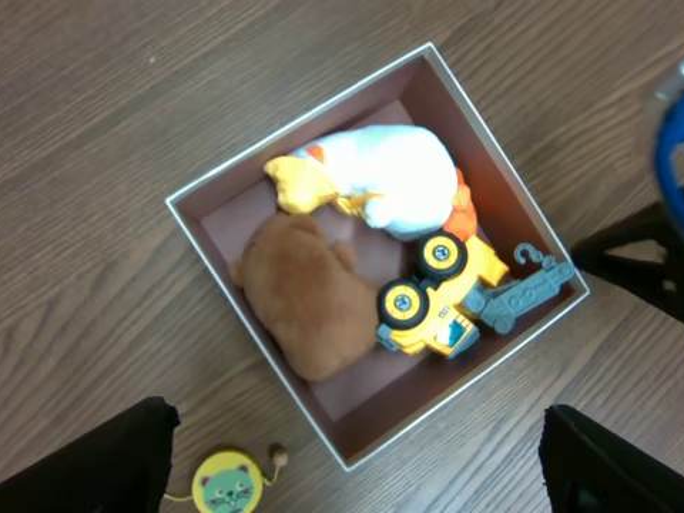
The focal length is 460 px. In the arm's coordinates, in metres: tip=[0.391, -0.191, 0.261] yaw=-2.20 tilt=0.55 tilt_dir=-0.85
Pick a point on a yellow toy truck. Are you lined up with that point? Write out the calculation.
Yellow toy truck: pixel (429, 305)
Spot straight below the gripper: (315, 335)
Error right in the image ≈ 0.077 m
Error up in the image ≈ 0.019 m
Image right, in the arm's axes = (cos(yaw), sin(yaw)) = (cos(-2.20), sin(-2.20)) = (-0.589, -0.808)
Image up, in the arm's axes = (-sin(yaw), cos(yaw)) = (0.808, -0.589)
Move = error right * image right + error up * image up = 0.077 * (-0.589, -0.808) + 0.019 * (0.808, -0.589) = (-0.030, -0.073) m
Target = tip + move = (0.391, -0.191) + (-0.030, -0.073) = (0.361, -0.264) m
Length of the move = sqrt((-0.030)^2 + (-0.073)^2) = 0.079 m
Lined up (within 0.02 m)? 0.079 >= 0.02, so no
